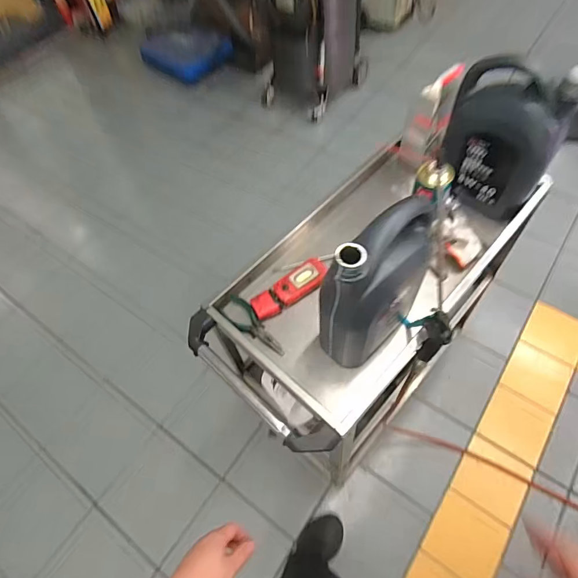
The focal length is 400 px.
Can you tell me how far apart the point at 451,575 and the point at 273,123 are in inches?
89.51

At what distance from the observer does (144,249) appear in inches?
82.29

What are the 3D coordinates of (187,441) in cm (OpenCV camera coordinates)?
(-38.6, 57.7, 151.3)

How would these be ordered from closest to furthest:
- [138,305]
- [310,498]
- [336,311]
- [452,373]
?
[336,311]
[310,498]
[452,373]
[138,305]

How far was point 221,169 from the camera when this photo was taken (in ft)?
7.746

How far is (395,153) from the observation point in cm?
95.9

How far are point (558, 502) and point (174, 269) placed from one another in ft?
6.010

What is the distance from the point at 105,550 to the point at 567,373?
178.4 cm

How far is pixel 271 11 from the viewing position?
6.440 ft

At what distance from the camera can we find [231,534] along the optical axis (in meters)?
0.580

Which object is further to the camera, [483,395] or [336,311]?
[483,395]

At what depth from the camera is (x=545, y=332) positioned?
1566mm

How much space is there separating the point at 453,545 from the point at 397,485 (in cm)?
22.0

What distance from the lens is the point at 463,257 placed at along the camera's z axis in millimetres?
784

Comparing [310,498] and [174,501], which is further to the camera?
[174,501]

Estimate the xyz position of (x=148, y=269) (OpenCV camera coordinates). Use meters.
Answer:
(-0.726, -0.100, 2.060)

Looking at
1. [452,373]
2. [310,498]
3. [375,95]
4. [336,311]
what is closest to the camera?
[336,311]

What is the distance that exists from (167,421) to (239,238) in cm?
96.3

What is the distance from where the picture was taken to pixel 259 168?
89.51 inches

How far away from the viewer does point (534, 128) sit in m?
0.732

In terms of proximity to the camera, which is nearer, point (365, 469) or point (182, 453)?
point (365, 469)

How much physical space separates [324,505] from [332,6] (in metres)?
2.259

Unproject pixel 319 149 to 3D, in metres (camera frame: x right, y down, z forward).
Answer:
(0.179, -0.810, 2.309)
